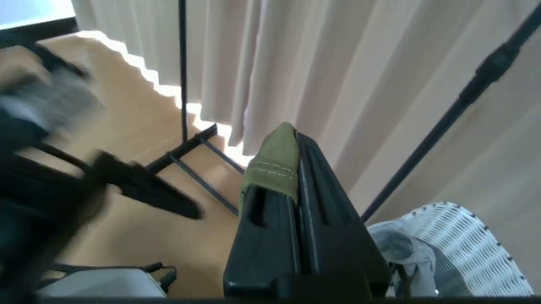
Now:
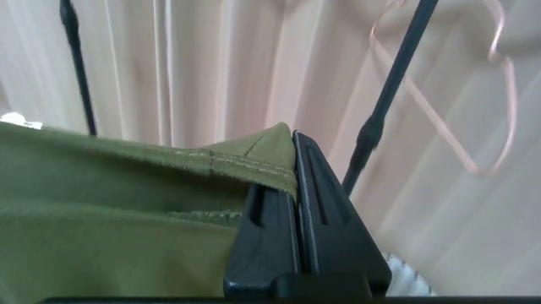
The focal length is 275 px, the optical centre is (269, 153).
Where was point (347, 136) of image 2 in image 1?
[448, 75]
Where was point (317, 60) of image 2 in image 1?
out of view
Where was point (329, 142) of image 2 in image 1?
[424, 78]
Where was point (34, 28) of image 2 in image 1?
out of view
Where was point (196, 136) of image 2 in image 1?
[281, 61]
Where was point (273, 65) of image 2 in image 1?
out of view
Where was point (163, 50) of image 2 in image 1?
out of view
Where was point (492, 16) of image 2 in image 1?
out of view
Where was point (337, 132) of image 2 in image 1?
[438, 69]
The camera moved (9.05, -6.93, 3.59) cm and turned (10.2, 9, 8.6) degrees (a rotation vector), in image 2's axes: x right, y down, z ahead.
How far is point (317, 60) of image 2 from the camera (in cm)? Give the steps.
Match in image 1: out of view, so can't triangulate
Estimated depth ≈ 58.1 cm
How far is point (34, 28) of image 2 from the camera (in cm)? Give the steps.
Match in image 1: out of view, so can't triangulate
Estimated depth ≈ 78.2 cm
